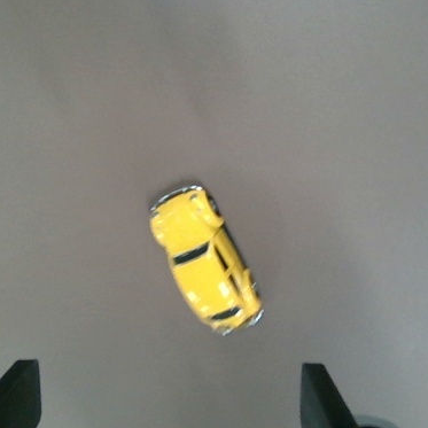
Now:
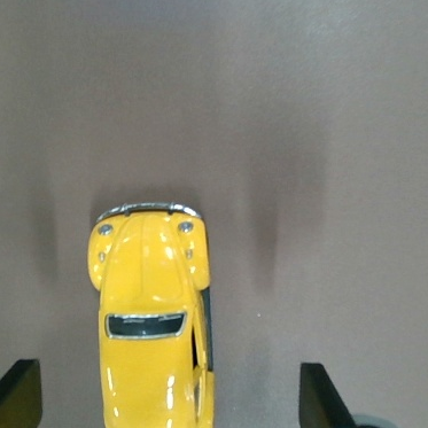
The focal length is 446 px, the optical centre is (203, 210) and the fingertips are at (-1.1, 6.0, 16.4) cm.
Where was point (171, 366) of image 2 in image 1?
[211, 271]
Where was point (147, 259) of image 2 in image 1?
[180, 222]
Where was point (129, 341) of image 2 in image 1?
[185, 265]
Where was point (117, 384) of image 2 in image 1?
[190, 289]
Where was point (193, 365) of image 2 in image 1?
[224, 267]
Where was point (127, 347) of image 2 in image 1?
[185, 268]
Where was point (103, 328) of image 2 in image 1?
[172, 264]
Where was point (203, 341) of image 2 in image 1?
[226, 254]
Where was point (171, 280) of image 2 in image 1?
[196, 227]
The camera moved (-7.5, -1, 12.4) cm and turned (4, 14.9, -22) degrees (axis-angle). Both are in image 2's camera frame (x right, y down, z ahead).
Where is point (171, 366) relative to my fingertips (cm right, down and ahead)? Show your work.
Match in image 1: (211, 271)
Lens distortion: small
Corrected for the turn = (211, 271) rotated by (-4, -14.9, 22) degrees = (64, 281)
Disparity in x = 64 - 171 = -107 px
Pixels from centre = 64 - 203 = -139 px
Depth = (focal length * move right - pixels from centre * move ahead) / disparity = (446 * (-7.5) - (-139) * 12.4) / (-107) = (-3345 - (-1723.6)) / (-107) = -1621.4 / (-107) = 15.2 cm
Right of the camera = (x - centre x) * depth / focal length = (171 - 203) * 15.2 / 446 = -1.1 cm
Down from the camera = (y - centre y) * depth / focal length = (366 - 210) * 15.2 / 446 = 5.3 cm
Offset = (right, down, depth) - fingertips = (-1.1, 5.3, 15.2) - (-1.1, 6.0, 16.4) = (0.0, -0.7, -1.2) cm
Between the fingers? yes
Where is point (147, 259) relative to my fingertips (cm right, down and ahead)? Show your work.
Match in image 1: (180, 222)
Lens distortion: small
Corrected for the turn = (180, 222) rotated by (-4, -14.9, 22) degrees = (53, 221)
Disparity in x = 53 - 147 = -94 px
Pixels from centre = 53 - 203 = -150 px
Depth = (focal length * move right - pixels from centre * move ahead) / disparity = (446 * (-7.5) - (-150) * 12.4) / (-94) = (-3345 - (-1860)) / (-94) = -1485 / (-94) = 15.8 cm
Right of the camera = (x - centre x) * depth / focal length = (147 - 203) * 15.8 / 446 = -2.0 cm
Down from the camera = (y - centre y) * depth / focal length = (259 - 210) * 15.8 / 446 = 1.7 cm
Offset = (right, down, depth) - fingertips = (-2.0, 1.7, 15.8) - (-1.1, 6.0, 16.4) = (-0.9, -4.3, -0.6) cm
Between the fingers? no
